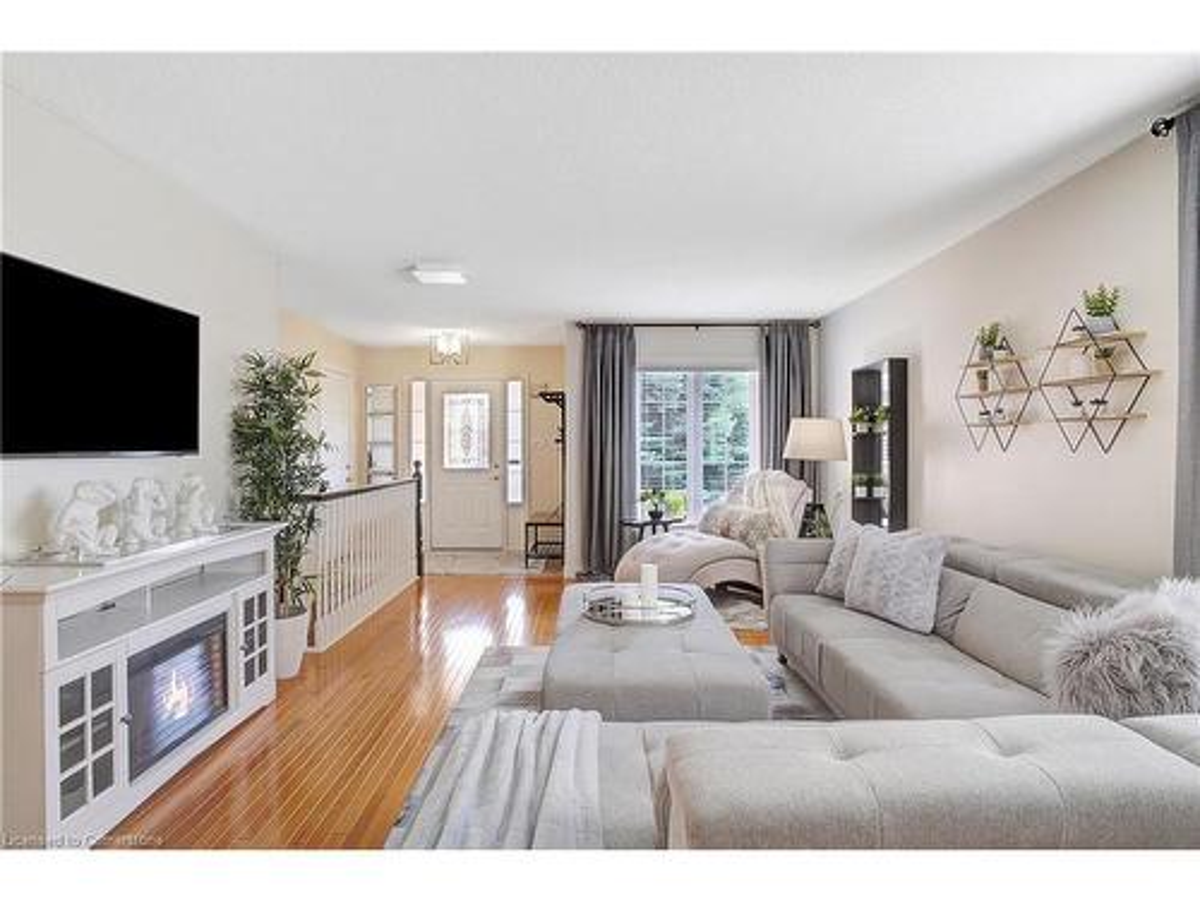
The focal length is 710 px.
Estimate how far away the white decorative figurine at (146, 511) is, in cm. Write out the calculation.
Edge pixels: (143, 477), (143, 550)
Real size: about 27.0 cm
Apparent size = 550 - 477 = 73 px
Distance = focal length * real size / apparent size = 710 * 27.0 / 73 = 262.6 cm
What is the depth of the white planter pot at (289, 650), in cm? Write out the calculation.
Edge pixels: (293, 615), (289, 679)
Real size: about 33.9 cm
Apparent size = sqrt((293 - 289)^2 + (679 - 615)^2) = 64 px
Distance = focal length * real size / apparent size = 710 * 33.9 / 64 = 376.1 cm
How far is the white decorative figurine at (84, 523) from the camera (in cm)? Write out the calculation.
Edge pixels: (84, 480), (83, 556)
Real size: about 25.0 cm
Apparent size = sqrt((84 - 83)^2 + (556 - 480)^2) = 76 px
Distance = focal length * real size / apparent size = 710 * 25.0 / 76 = 233.6 cm
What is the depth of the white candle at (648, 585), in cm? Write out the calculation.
Edge pixels: (648, 563), (648, 607)
Real size: about 21.2 cm
Apparent size = 607 - 563 = 44 px
Distance = focal length * real size / apparent size = 710 * 21.2 / 44 = 342.1 cm
